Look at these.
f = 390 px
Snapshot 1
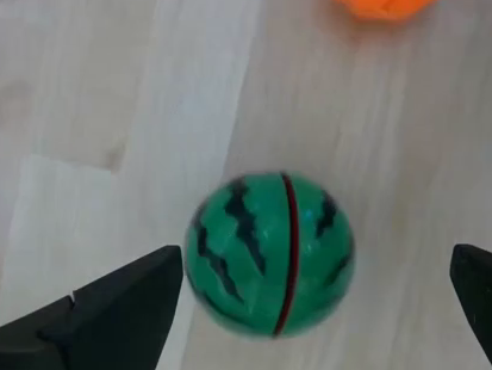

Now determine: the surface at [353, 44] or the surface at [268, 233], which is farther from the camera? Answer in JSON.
{"answer": "surface at [353, 44]"}
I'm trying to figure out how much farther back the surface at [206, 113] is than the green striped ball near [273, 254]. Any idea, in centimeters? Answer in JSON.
{"answer_cm": 6.3}
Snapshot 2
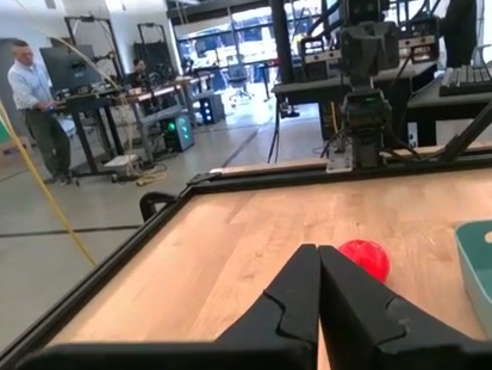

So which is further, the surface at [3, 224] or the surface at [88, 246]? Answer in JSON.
{"answer": "surface at [3, 224]"}
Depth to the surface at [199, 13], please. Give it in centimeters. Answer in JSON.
{"answer_cm": 525.0}
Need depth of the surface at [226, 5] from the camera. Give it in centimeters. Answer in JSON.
{"answer_cm": 503.4}
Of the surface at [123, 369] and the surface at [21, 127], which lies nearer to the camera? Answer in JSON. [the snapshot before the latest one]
{"answer": "surface at [123, 369]"}
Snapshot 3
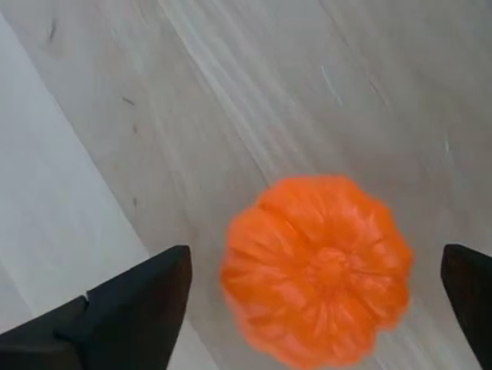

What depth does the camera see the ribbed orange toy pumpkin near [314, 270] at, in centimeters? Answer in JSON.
{"answer_cm": 9.0}
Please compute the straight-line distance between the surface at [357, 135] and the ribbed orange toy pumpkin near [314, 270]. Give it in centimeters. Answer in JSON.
{"answer_cm": 5.6}
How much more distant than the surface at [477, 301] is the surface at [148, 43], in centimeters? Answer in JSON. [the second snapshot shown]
{"answer_cm": 477.4}
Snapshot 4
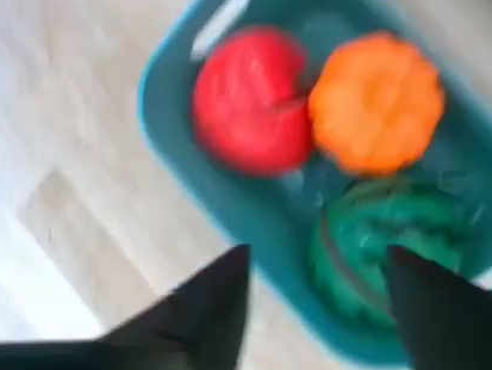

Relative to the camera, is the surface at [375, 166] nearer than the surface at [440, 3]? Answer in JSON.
{"answer": true}
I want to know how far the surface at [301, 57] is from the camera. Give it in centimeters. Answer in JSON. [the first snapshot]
{"answer_cm": 17.4}
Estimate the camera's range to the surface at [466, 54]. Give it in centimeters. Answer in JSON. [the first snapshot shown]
{"answer_cm": 16.4}
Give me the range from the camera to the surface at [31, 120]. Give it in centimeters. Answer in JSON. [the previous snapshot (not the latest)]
{"answer_cm": 14.3}
